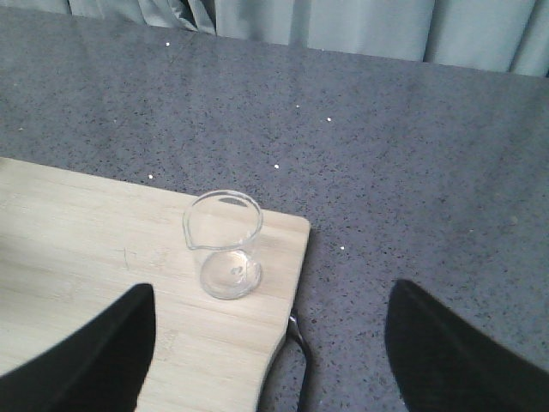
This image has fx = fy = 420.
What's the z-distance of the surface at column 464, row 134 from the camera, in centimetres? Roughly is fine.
46 cm
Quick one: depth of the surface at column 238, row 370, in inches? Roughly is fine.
10 in
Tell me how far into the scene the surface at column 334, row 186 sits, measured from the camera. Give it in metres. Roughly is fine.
0.40 m
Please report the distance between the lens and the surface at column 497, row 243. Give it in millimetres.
354 mm
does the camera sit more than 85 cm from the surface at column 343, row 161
no
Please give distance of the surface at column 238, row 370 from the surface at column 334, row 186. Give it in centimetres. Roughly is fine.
20 cm
